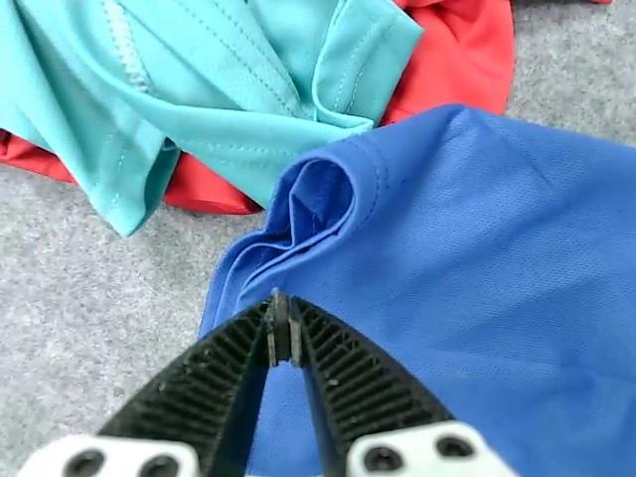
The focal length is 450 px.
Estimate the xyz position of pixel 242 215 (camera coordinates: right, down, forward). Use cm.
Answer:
(-2.7, -0.8, 19.2)

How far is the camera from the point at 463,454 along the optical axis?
0.075 meters

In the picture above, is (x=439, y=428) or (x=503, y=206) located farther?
(x=503, y=206)

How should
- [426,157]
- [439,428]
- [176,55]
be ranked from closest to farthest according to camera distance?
[439,428] < [176,55] < [426,157]

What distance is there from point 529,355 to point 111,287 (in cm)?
17.8

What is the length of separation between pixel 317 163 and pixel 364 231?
5.1 cm

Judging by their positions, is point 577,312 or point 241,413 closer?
point 241,413

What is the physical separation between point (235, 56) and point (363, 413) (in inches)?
4.18

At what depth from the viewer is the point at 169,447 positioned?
2.89 inches

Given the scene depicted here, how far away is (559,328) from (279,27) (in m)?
0.161

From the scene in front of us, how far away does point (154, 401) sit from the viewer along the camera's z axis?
8.8cm

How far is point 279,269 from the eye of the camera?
156 mm

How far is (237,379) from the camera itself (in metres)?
0.096

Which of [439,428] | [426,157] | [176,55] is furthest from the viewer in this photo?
[426,157]

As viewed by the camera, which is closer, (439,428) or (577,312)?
(439,428)

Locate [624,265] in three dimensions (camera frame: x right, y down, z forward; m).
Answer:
(0.131, 0.013, 0.186)

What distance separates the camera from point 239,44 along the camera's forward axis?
13.6 centimetres

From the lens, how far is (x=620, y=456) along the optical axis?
7.36 inches

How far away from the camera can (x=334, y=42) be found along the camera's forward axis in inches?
5.89

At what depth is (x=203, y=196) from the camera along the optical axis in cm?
17.3

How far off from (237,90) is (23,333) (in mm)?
143

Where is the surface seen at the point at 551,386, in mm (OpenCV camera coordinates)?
(103, 64, 190)

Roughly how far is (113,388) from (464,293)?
0.154 meters
